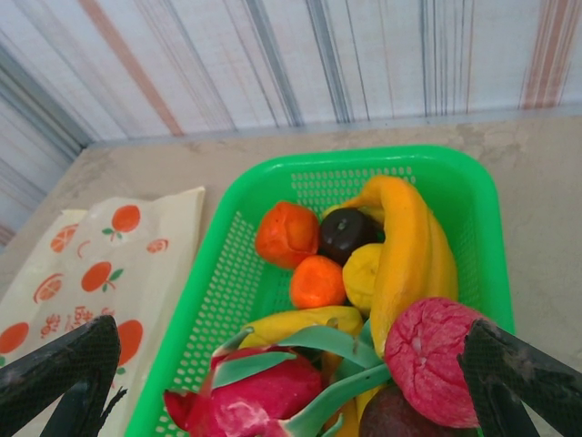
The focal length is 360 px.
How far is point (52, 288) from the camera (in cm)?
54.5
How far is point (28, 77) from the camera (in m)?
0.720
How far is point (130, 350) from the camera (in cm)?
42.2
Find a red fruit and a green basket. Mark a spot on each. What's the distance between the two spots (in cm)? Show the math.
Red fruit: at (425, 341), depth ~ 19.7 cm
Green basket: at (233, 289), depth ~ 37.4 cm
Difference in the image plane ~ 13.4 cm
Depth difference = 37.4 - 19.7 = 17.7 cm
Distance = sqrt(difference in the image plane**2 + depth difference**2) = sqrt(13.4**2 + 17.7**2) = 22.2 cm
